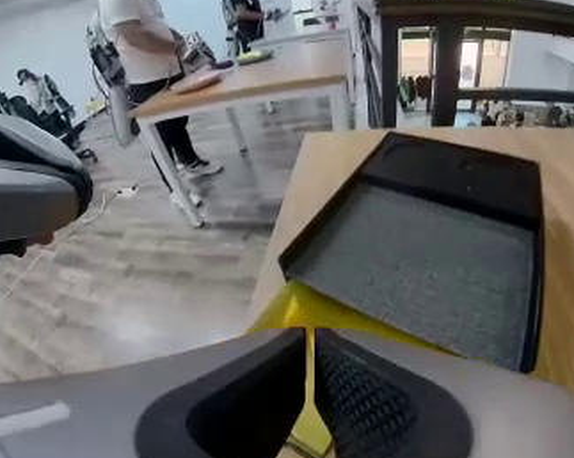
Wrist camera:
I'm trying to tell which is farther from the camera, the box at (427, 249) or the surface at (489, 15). the surface at (489, 15)
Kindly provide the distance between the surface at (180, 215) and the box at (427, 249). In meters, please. approximately 1.792m
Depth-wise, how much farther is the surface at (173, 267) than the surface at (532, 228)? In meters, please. approximately 1.270m
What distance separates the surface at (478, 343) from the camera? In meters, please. approximately 0.158m
